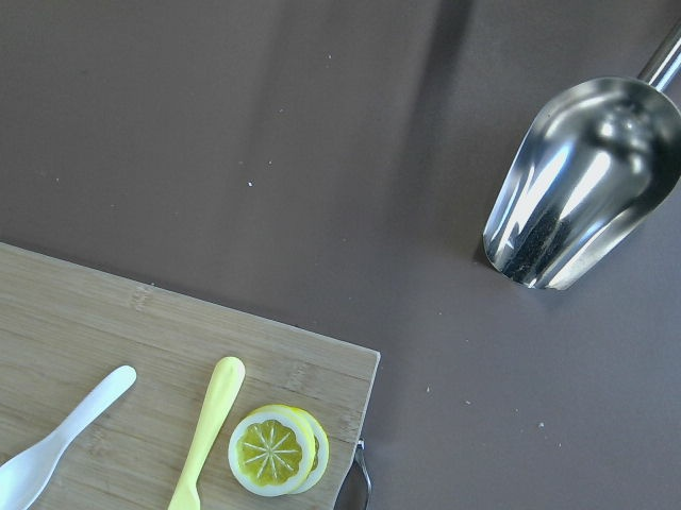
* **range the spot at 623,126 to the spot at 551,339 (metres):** 0.15
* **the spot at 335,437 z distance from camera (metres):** 0.35
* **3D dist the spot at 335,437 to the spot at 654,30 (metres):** 0.38
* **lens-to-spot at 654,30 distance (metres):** 0.36
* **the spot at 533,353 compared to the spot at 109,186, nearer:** spot at 533,353
